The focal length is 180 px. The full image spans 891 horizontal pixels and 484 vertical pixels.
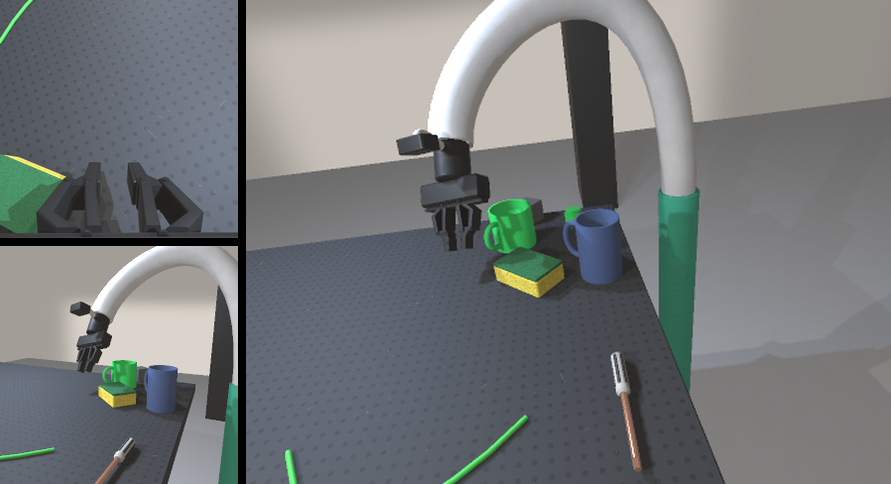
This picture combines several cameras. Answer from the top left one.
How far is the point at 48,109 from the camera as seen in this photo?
0.255 metres

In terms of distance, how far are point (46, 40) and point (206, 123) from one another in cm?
28.2

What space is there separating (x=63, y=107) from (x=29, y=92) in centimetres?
6.6

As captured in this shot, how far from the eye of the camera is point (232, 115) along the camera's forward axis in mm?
223

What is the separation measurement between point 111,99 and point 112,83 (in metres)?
0.025

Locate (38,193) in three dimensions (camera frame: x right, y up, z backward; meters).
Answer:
(-0.087, -0.080, -0.185)

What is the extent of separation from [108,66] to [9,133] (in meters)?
0.178

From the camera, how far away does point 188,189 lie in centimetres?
20.4

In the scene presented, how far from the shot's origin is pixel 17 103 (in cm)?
26.4

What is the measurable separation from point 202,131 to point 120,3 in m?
0.249

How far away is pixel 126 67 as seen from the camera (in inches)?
10.29

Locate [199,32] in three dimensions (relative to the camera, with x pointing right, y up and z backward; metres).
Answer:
(0.118, 0.126, -0.265)

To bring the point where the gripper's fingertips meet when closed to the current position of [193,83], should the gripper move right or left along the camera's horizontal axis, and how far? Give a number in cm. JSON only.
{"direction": "right", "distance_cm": 10.4}

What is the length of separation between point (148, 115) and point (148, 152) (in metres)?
0.049

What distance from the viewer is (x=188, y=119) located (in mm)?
228

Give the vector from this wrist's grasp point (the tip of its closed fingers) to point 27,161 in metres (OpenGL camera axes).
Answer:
(-0.115, -0.008, -0.065)

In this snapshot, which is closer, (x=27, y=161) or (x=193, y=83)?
(x=27, y=161)

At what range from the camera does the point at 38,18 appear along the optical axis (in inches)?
12.41

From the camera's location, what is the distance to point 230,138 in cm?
21.6

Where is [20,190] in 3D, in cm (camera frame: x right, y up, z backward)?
(-11.0, -7.9, -18.8)

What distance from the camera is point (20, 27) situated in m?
0.314
